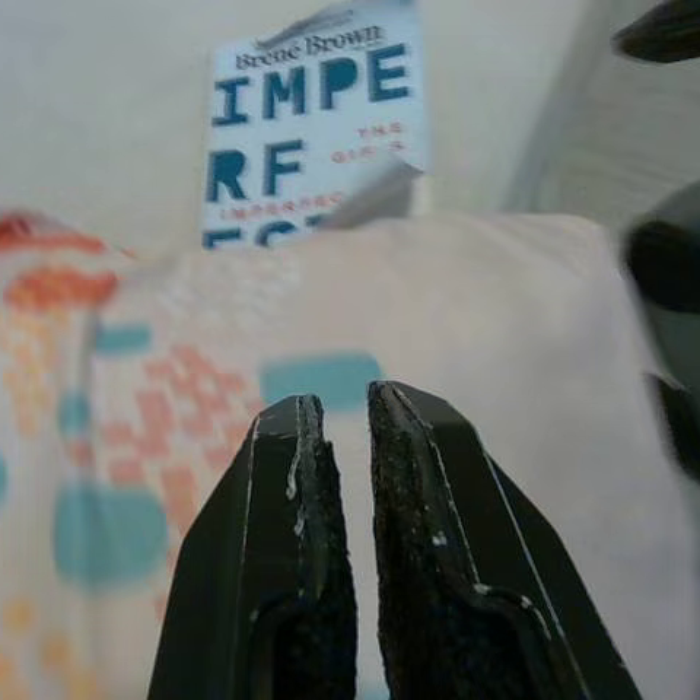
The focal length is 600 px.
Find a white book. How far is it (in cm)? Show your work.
Pixel: (312, 123)
Edge pixels: (209, 128), (424, 115)
Apparent span = √((424 − 209)² + (128 − 115)²) = 215 px
True span ≈ 13.3 cm
Depth = focal length × true span / apparent span = 600 × 13.3 / 215 = 37.1 cm
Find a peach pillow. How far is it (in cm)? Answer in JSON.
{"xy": [153, 483], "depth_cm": 16.5}
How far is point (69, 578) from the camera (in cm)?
14.8
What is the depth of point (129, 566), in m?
0.15
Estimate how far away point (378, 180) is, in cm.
33.0
